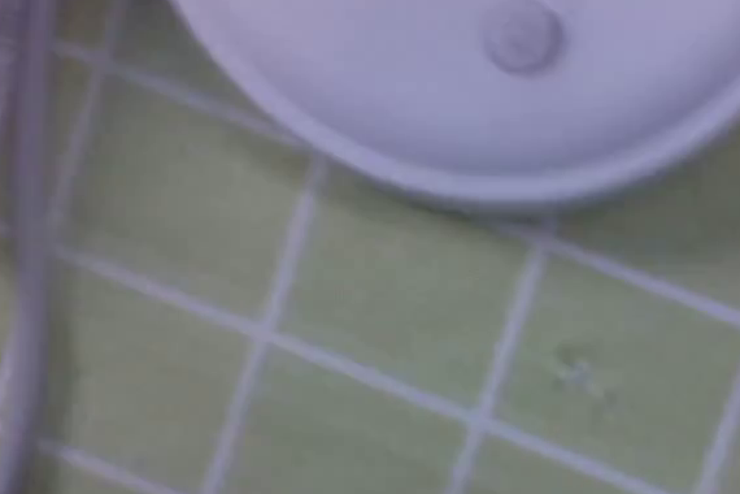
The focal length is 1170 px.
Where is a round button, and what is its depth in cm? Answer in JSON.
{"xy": [522, 27], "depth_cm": 20.7}
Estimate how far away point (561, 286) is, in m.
0.242
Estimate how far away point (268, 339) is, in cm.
24.4
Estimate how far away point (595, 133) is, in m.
0.210
